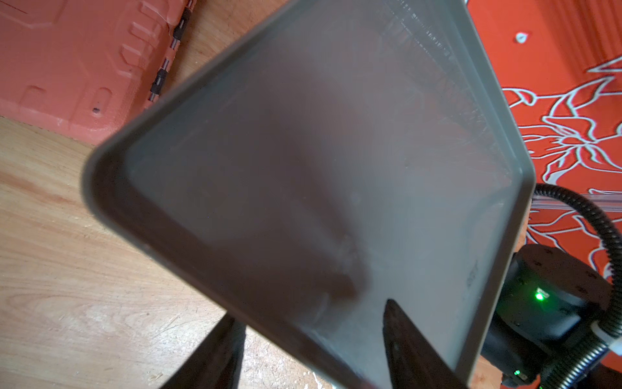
Estimate how far the red case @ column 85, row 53 sits to the left or right of the gripper tips. Roughly is fine. Reply in plain English.
Roughly 0.18 metres to the left.
Looking down the gripper's axis, how far ahead of the tips is the red case? Roughly is fine. Reply in plain English.
0.13 metres more.
